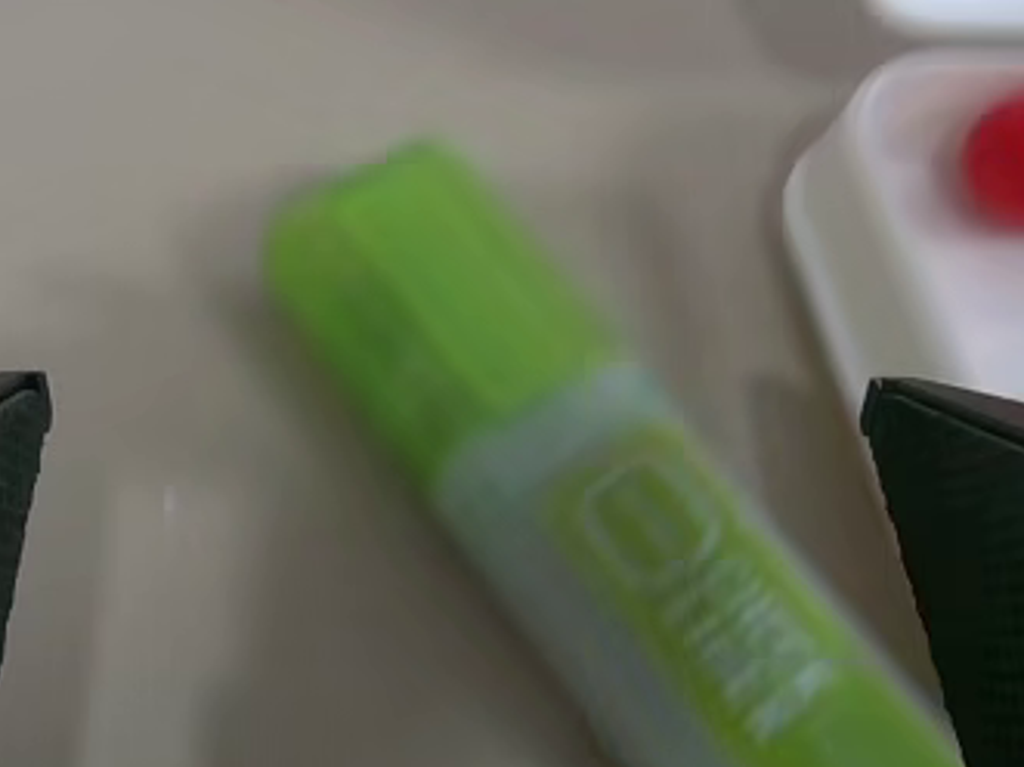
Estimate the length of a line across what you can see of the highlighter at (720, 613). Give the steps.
Physical size ≈ 2.5 cm
Endpoints: (587, 714), (798, 556)
Apparent size = √((798 − 587)² + (714 − 556)²) = 264 px
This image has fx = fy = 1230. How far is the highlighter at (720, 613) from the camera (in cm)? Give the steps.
Depth = focal length × physical size / apparent size = 1230 × 2.5 / 264 = 11.6 cm
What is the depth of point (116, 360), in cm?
13.1
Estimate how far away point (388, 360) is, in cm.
12.9
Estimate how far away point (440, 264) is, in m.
0.132
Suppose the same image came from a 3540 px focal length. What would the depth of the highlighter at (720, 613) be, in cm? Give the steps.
Depth = focal length × physical size / apparent size = 3540 × 2.5 / 264 = 33.5 cm
